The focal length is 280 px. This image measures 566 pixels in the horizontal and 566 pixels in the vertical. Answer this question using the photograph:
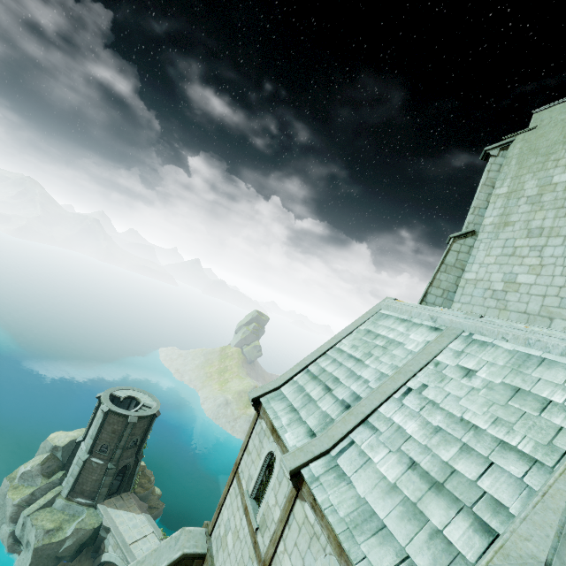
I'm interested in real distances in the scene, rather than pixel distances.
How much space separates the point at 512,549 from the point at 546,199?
1110cm

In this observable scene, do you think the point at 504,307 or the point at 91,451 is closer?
the point at 504,307

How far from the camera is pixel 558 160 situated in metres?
10.5

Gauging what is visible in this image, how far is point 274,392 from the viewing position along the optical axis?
36.7 ft

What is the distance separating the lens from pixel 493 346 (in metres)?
8.00

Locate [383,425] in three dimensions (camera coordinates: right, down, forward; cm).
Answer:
(268, 381, 755)

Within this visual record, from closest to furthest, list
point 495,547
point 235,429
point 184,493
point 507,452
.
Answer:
point 495,547, point 507,452, point 184,493, point 235,429

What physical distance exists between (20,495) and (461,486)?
4319 cm

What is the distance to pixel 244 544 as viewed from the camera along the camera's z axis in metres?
8.95

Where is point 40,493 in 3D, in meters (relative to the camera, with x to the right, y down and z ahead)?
(-26.08, 22.57, 30.41)

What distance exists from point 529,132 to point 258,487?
17562 millimetres

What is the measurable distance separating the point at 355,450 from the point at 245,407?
71588mm

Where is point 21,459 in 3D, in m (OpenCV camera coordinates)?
(-43.55, 29.40, 47.16)

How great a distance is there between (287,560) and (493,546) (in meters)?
4.96

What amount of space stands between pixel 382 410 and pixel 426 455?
171cm

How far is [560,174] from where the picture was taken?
10.2 meters

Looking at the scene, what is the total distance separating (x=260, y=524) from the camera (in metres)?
8.60

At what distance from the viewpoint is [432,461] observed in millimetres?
6188

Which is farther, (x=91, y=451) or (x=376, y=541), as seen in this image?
(x=91, y=451)

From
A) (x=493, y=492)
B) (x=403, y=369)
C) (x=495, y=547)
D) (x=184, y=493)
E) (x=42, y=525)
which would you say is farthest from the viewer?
(x=184, y=493)

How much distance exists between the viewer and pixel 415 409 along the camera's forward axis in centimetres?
751

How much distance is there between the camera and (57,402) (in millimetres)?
62250
